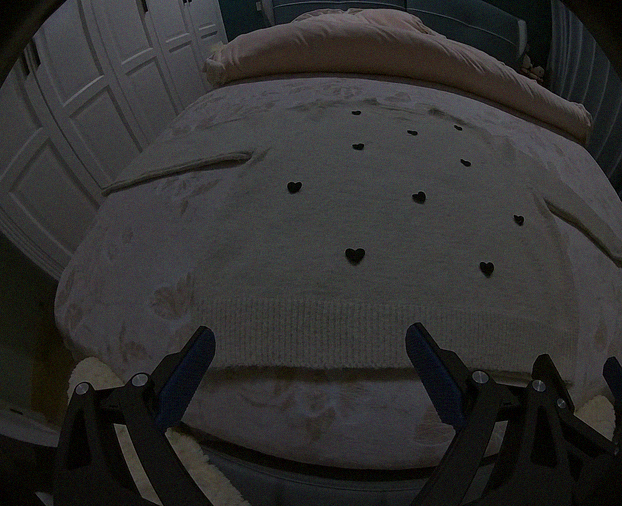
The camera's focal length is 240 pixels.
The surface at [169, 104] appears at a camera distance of 102.4 cm.
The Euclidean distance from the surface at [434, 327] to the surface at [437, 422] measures 9.4 cm.
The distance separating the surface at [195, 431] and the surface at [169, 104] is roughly 157.6 cm.
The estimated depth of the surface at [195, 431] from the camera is 18.3 cm.
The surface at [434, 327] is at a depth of 20.2 cm.
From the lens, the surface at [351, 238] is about 26.7 cm away.
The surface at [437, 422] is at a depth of 16.0 cm.
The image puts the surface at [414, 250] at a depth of 24.8 cm.
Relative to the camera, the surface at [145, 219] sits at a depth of 31.6 cm.
